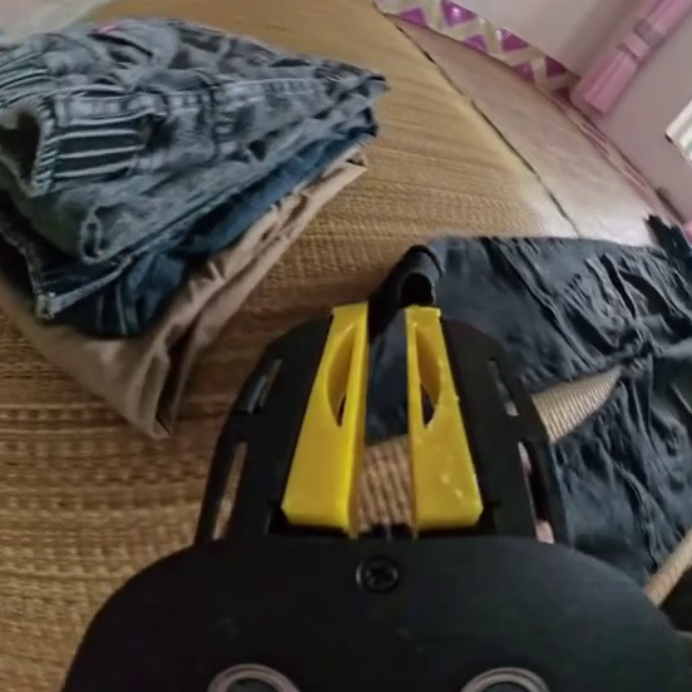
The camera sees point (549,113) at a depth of 1714 mm.
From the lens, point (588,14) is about 1693 mm away.
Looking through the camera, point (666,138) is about 1822 mm away.
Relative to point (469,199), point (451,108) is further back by 293 mm.
